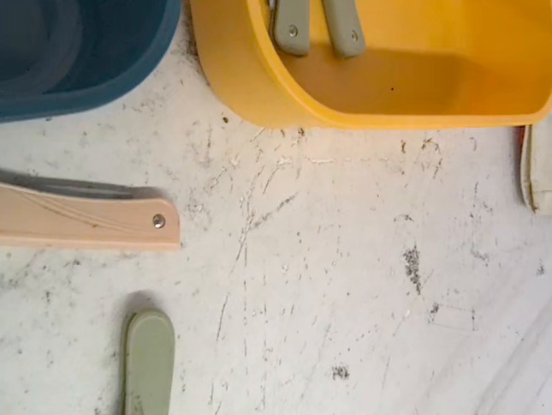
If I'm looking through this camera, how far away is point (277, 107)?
249 mm
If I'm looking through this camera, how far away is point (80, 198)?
239 mm
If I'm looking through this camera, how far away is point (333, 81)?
328 mm
